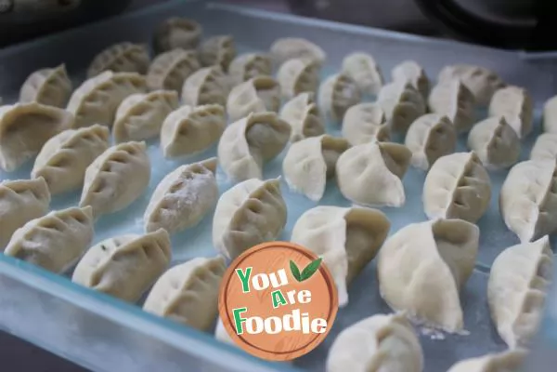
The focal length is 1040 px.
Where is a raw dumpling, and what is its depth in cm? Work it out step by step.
Position in the image: (520, 290)
Edge pixels: (509, 346), (529, 243)
Apparent size = sqrt((529 - 509)**2 + (346 - 243)**2) = 105 px
Real size ~ 6.3 cm
Depth = focal length * real size / apparent size = 1040 * 6.3 / 105 = 62.4 cm
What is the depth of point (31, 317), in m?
0.609
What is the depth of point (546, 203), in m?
0.711
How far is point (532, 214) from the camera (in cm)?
70.9
